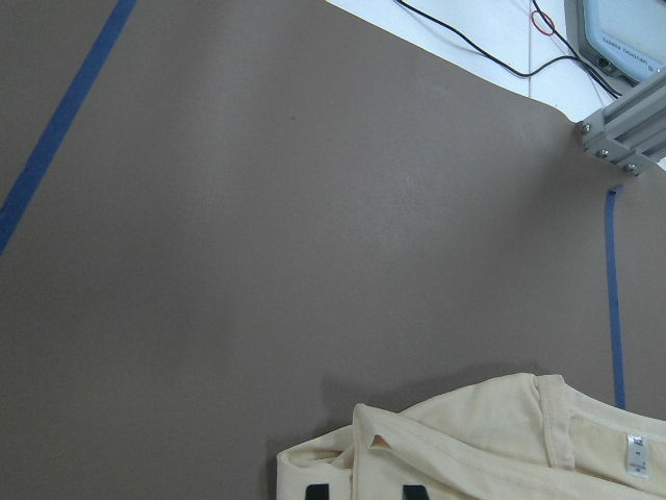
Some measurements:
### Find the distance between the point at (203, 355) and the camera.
25 cm.

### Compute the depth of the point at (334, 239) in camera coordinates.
30 cm.

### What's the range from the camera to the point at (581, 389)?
33 cm.

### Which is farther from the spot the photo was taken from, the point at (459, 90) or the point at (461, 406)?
The point at (459, 90).

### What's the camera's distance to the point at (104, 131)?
27 cm.

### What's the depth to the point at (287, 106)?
32 cm.

